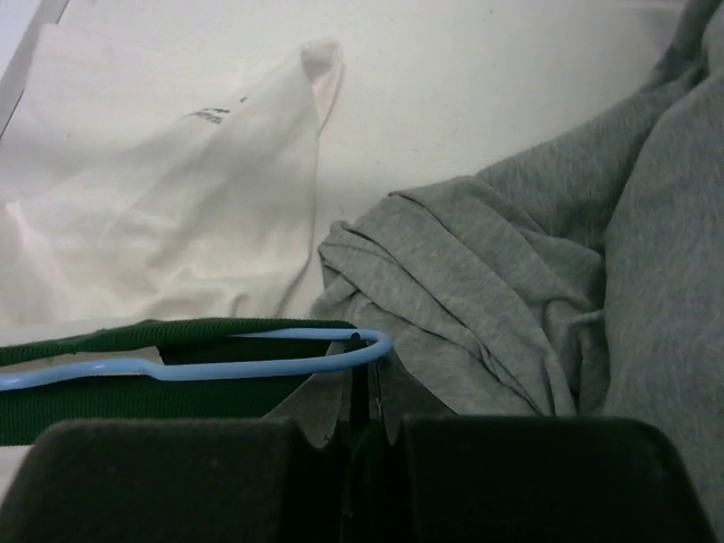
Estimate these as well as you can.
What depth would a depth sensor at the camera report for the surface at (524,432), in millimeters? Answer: 33
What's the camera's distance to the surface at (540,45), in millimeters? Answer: 307
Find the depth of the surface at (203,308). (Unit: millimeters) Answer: 257
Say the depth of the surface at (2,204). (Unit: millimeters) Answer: 314
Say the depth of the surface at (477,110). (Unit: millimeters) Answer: 299
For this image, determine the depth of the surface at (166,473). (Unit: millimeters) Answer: 32
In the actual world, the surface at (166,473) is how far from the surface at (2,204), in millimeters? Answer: 380
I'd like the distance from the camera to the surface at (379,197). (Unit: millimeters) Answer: 291
